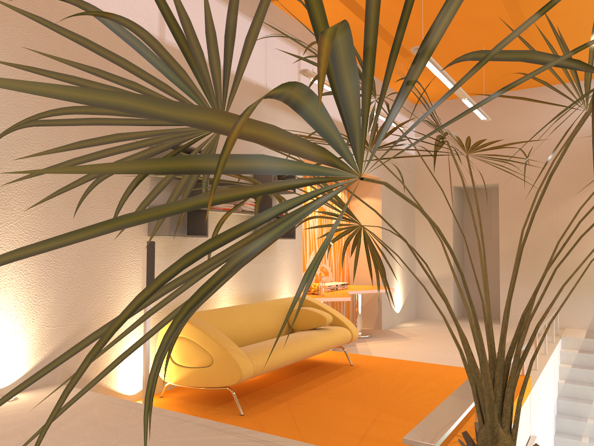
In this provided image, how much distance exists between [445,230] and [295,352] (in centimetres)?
634

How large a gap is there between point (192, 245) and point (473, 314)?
11.9ft

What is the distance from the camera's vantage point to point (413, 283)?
10218mm

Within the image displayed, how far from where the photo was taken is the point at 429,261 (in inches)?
401

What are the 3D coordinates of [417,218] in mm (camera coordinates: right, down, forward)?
(2419, -99, 10337)

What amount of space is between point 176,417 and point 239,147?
10.5 ft

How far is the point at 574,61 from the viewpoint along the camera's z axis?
101 cm

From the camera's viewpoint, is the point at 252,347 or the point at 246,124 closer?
the point at 246,124

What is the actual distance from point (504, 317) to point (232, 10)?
1303 millimetres

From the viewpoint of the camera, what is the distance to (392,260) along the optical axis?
9.25 m

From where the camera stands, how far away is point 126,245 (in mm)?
4206

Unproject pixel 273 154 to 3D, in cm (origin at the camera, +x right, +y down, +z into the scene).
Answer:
(-28, -80, 605)

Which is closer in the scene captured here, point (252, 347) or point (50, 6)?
point (50, 6)

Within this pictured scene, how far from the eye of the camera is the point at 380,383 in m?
4.82

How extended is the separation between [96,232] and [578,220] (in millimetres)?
9758

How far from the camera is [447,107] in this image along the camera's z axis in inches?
398

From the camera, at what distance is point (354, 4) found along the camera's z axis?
6132mm

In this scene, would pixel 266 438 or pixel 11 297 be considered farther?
pixel 11 297

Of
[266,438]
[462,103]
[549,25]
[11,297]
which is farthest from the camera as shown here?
[462,103]

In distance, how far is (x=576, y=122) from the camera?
8.93 meters

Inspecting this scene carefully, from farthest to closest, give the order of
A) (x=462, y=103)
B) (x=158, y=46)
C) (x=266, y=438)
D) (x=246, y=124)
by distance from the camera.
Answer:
(x=462, y=103), (x=266, y=438), (x=158, y=46), (x=246, y=124)

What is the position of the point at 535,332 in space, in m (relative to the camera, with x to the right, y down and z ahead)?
(0.85, 0.39, 1.82)

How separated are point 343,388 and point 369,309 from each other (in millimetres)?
4350
